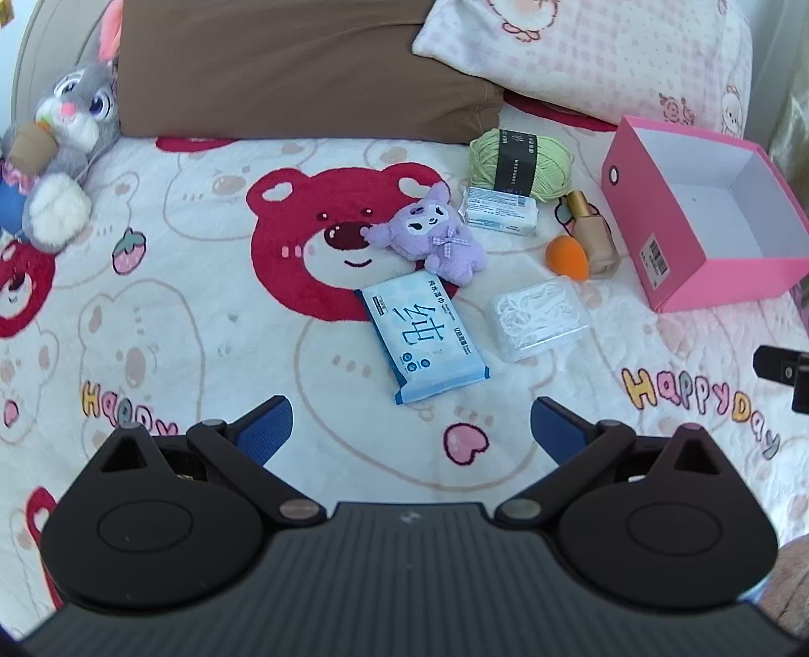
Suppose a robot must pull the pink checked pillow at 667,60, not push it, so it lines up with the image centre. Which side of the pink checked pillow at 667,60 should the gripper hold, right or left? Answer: left
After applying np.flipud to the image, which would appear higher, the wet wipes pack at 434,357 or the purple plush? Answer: the wet wipes pack
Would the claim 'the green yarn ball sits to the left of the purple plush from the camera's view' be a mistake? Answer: yes
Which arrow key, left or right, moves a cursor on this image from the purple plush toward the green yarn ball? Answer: right
